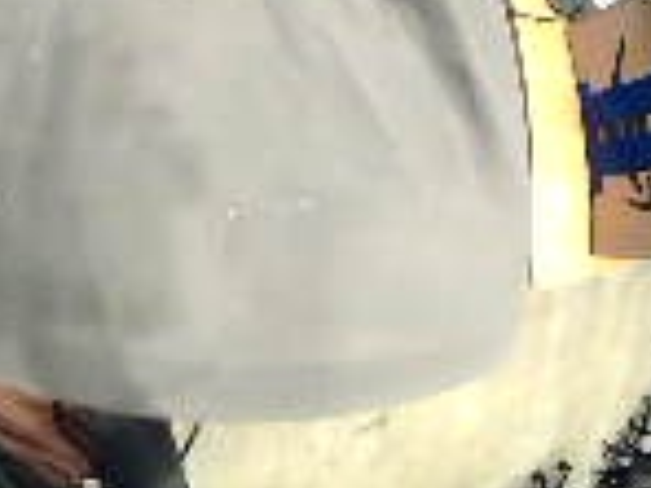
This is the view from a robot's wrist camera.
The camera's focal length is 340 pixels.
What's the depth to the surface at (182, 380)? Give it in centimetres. 21.3 centimetres
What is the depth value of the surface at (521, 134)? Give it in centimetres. 33.9 centimetres
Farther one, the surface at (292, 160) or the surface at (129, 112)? the surface at (292, 160)
